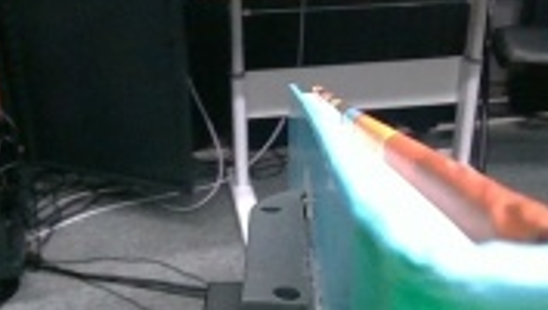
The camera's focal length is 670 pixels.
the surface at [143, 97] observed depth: 1.94 metres.
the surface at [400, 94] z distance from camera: 2.24 metres.
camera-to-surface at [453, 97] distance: 2.28 metres.
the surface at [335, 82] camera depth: 2.18 metres.
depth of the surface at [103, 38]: 1.90 metres.
